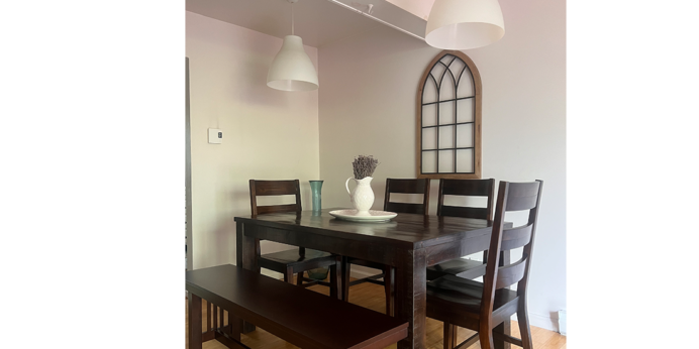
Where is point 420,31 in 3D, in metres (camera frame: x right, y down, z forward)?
(0.51, -1.03, 3.00)

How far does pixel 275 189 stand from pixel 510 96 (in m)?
1.72

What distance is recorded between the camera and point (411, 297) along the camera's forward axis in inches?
61.2

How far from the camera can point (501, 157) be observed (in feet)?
8.92

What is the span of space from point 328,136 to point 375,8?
1693 millimetres

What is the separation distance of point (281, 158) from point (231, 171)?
509 mm

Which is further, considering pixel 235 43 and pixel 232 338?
pixel 235 43

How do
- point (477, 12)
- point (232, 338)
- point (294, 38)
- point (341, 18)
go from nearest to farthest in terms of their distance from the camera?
point (477, 12) < point (232, 338) < point (294, 38) < point (341, 18)

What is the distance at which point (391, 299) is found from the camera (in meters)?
2.32

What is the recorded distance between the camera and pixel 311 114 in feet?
13.8

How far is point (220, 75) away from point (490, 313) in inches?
113

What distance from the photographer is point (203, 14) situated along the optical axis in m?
3.41

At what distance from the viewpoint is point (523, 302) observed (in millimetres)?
1763

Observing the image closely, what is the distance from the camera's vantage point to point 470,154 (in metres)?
2.91

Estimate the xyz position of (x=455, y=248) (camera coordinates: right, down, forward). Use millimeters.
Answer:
(454, 320, 1759)

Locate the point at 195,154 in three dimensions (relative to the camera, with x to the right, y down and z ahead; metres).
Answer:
(-1.20, -0.15, 3.35)

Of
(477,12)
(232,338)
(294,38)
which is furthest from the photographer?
(294,38)

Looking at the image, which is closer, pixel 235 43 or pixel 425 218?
pixel 425 218

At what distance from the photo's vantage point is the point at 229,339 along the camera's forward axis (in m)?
2.06

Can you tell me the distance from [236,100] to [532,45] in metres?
2.35

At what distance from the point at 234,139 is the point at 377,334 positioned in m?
2.60

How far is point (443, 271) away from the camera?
2192 mm
